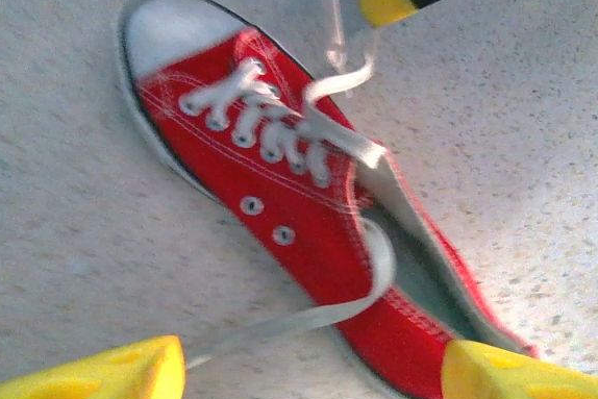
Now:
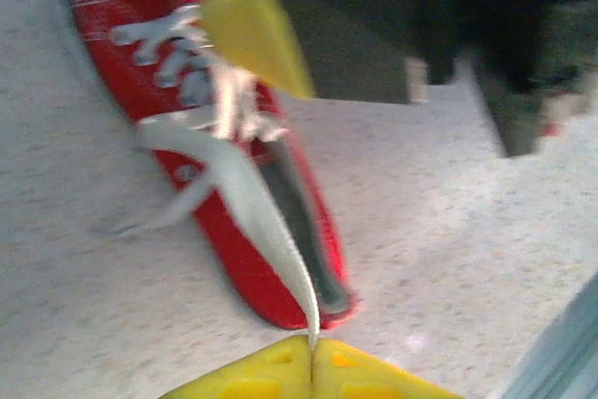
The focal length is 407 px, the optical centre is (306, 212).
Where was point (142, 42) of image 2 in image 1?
[211, 108]
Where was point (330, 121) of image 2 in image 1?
[420, 148]
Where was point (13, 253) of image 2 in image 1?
hidden
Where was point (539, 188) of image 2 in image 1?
out of view
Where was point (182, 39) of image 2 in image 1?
[250, 95]
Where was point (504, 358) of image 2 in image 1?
out of view
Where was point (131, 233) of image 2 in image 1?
[231, 316]
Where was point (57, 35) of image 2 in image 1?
[127, 124]
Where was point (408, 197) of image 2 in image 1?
[532, 215]
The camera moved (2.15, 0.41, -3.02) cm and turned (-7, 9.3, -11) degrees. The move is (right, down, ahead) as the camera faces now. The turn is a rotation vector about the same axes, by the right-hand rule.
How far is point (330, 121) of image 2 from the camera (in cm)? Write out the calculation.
Same point in image 1: (420, 148)
Lens distortion: small
With the camera's turn undone = (420, 148) rotated by (7, -9.3, 11) degrees = (368, 116)
Parallax in x = 368 - 330 = 38 px
Pixels from centre = 368 - 306 = 62 px
Depth = (focal length · move right - pixels from centre · move ahead) / parallax = (407 · 2.15 - 62 · (-3.02)) / 38 = (875.05 - (-187.24)) / 38 = 1062.29 / 38 = 28.0 cm
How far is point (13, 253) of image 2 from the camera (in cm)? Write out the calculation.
Same point in image 1: hidden, so can't triangulate
Depth by eye ≈ 20.1 cm
